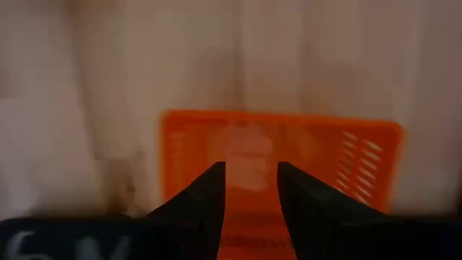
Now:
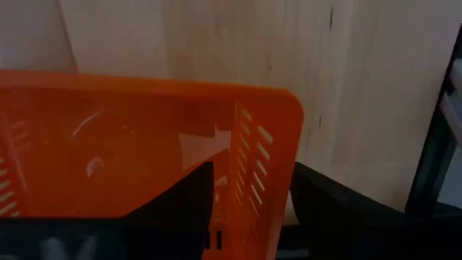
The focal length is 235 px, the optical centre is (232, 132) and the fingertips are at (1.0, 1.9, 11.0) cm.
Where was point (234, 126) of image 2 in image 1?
[340, 144]
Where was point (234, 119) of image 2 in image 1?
[341, 139]
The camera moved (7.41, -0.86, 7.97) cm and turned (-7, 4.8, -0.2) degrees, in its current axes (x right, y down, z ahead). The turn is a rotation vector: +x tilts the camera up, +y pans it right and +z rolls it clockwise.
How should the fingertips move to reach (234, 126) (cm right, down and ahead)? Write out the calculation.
Match in image 1: (340, 144)
Lens distortion: small
With the camera's turn undone = (340, 144) rotated by (7, -4.8, 0.2) degrees = (317, 116)
Disparity in x = 317 − 234 = 83 px
Pixels from centre = 317 − 232 = 85 px
Depth = (focal length × move right − pixels from centre × move ahead) / disparity = (235 × 7.41 − 85 × 7.97) / 83 = (1741.35 − 677.45) / 83 = 1063.9 / 83 = 12.8 cm
Right of the camera = (x − centre x) × depth / focal length = (234 − 232) × 12.8 / 235 = 0.1 cm
Down from the camera = (y − centre y) × depth / focal length = (126 − 132) × 12.8 / 235 = -0.3 cm
Offset = (right, down, depth) − fingertips = (0.1, -0.3, 12.8) − (1.0, 1.9, 11.0) = (-0.9, -2.2, 1.8) cm
Between the fingers? no
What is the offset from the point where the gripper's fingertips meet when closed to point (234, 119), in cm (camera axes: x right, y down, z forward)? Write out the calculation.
Match in image 1: (341, 139)
Lens distortion: small
With the camera's turn undone = (341, 139) rotated by (7, -4.8, 0.2) degrees = (318, 111)
Disparity in x = 318 − 234 = 84 px
Pixels from centre = 318 − 232 = 86 px
Depth = (focal length × move right − pixels from centre × move ahead) / disparity = (235 × 7.41 − 86 × 7.97) / 84 = (1741.35 − 685.42) / 84 = 1055.93 / 84 = 12.6 cm
Right of the camera = (x − centre x) × depth / focal length = (234 − 232) × 12.6 / 235 = 0.1 cm
Down from the camera = (y − centre y) × depth / focal length = (119 − 132) × 12.6 / 235 = -0.7 cm
Offset = (right, down, depth) − fingertips = (0.1, -0.7, 12.6) − (1.0, 1.9, 11.0) = (-0.9, -2.6, 1.6) cm
Between the fingers? no
